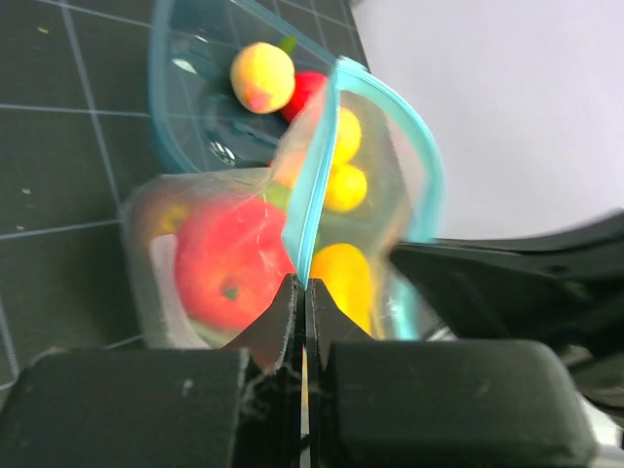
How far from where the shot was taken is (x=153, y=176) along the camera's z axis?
0.387 metres

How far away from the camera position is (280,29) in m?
0.481

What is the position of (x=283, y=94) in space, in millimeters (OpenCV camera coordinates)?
(-36, -174, 467)

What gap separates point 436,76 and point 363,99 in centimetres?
65.9

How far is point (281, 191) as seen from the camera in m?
0.194

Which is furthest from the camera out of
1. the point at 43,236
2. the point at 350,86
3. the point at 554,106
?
the point at 554,106

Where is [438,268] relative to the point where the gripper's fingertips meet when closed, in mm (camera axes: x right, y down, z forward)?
(71, -1, 57)

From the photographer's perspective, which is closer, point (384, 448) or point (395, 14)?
point (384, 448)

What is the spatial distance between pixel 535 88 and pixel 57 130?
0.699 meters

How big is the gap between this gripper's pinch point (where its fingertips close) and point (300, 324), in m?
0.049

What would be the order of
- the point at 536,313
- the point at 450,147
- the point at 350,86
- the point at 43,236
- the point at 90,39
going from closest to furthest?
the point at 350,86 → the point at 536,313 → the point at 43,236 → the point at 90,39 → the point at 450,147

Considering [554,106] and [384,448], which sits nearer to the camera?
[384,448]

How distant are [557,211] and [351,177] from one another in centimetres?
59.4

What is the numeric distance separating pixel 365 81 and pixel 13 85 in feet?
1.026

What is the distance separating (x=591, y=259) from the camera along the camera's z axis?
0.179 metres

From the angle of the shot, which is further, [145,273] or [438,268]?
[145,273]

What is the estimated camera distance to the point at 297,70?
0.511 metres

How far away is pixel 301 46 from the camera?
48.9 centimetres

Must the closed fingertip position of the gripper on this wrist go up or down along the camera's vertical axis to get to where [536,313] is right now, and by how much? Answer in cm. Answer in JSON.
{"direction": "down", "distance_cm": 2.2}

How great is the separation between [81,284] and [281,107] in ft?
1.078

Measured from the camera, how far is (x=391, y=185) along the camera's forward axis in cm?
21.6

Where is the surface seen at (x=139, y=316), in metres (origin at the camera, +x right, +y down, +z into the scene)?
(-0.158, 0.073, 0.348)

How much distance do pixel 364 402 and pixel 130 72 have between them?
45.1cm

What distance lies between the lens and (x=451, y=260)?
202mm

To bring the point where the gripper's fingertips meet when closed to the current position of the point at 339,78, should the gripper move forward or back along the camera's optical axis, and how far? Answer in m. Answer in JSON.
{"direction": "forward", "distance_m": 0.022}

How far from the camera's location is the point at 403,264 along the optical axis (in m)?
0.214

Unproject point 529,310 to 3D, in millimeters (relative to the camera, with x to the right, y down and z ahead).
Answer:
(112, 39, 197)
